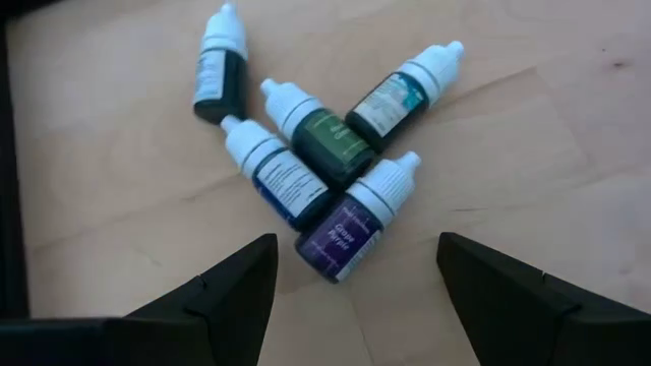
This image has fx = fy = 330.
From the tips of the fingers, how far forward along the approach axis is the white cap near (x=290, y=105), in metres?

0.021 metres.

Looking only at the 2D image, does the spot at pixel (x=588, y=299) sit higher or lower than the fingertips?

Lower.

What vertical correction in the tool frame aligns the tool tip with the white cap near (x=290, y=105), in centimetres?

Up 4.3 centimetres.

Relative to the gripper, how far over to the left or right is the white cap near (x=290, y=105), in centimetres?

Left 2.3 centimetres.

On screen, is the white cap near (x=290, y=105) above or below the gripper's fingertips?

Above.

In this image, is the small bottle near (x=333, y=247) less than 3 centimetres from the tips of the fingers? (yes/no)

Yes.

